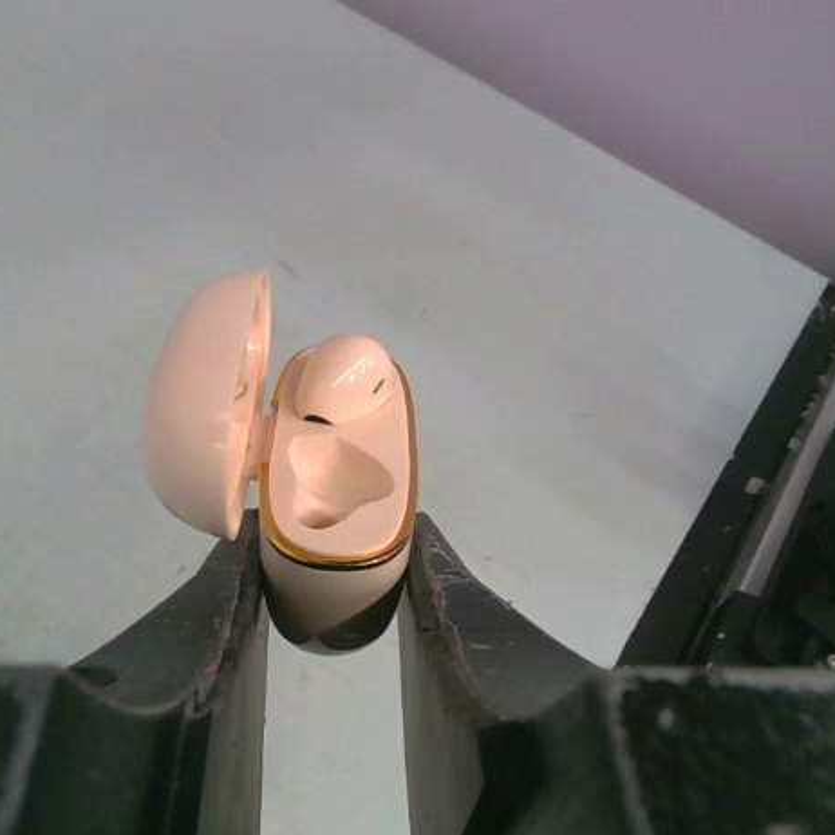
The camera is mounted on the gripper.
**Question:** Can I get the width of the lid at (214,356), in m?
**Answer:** Roughly 0.016 m.

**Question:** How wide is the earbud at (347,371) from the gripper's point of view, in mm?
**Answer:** Somewhere near 15 mm.

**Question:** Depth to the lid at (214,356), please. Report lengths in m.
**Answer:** That's 0.106 m.

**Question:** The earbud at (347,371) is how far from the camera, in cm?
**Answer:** Roughly 12.3 cm.

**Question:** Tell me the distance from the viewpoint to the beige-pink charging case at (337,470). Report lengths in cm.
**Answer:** 11.5 cm or so.

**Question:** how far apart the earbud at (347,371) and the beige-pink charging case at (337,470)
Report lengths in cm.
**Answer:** I'd say 1.7 cm.

